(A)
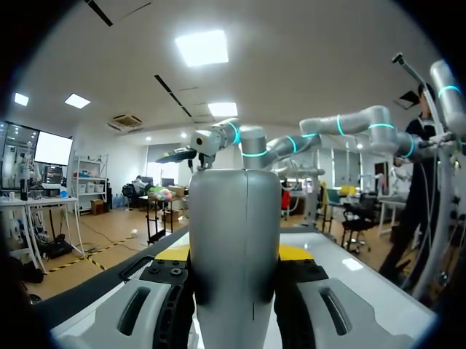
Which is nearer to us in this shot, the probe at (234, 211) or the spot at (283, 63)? The probe at (234, 211).
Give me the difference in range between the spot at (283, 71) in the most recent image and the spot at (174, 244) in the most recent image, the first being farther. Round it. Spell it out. One hundred thirty-three centimetres.
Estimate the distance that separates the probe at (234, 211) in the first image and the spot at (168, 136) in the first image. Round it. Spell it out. Five hundred sixteen centimetres.
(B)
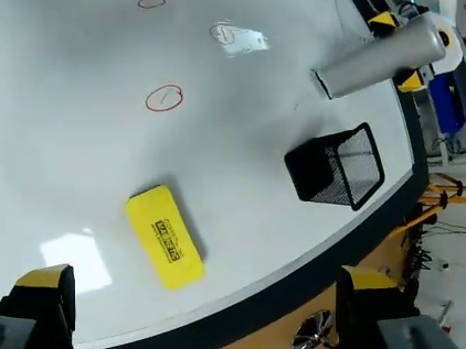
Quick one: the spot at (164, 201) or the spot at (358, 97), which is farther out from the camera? The spot at (358, 97).
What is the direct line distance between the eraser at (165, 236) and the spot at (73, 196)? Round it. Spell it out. Eleven centimetres.
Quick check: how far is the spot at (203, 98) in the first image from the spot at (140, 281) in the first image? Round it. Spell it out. Three hundred seventeen centimetres.
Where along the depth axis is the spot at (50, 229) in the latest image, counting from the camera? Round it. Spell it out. Twenty centimetres.
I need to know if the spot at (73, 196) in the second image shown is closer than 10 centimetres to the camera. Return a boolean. False
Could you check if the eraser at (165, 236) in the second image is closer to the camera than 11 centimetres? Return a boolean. False
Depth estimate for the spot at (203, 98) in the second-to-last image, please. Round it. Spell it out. Two hundred seventy centimetres.
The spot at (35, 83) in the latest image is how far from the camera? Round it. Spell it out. Nineteen centimetres.
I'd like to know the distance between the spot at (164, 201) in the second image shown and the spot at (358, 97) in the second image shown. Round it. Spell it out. Thirty-nine centimetres.
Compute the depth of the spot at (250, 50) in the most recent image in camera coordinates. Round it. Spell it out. Thirty centimetres.
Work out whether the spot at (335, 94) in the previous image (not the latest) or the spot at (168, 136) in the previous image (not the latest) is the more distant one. The spot at (168, 136) in the previous image (not the latest).
